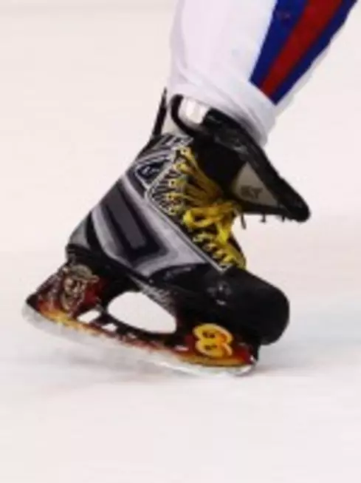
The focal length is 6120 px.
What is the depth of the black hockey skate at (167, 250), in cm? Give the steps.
Edges: (221, 111), (71, 336)
Actual size ≈ 27.5 cm
Size in the image = √((221 - 71)² + (336 - 111)²) = 270 px
Depth = focal length · actual size / size in the image = 6120 · 27.5 / 270 = 623.3 cm
